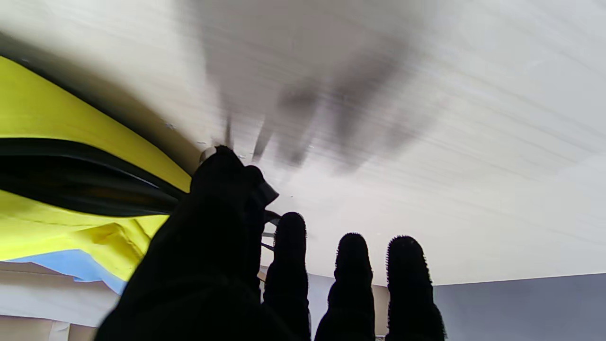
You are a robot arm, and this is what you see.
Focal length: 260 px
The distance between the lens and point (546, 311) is 54.5 cm.
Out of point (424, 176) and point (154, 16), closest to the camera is point (154, 16).
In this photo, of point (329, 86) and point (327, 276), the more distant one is point (327, 276).
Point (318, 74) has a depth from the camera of 11.1 cm.
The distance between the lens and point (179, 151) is 18.5 cm.
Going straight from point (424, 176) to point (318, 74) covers 11.1 cm.
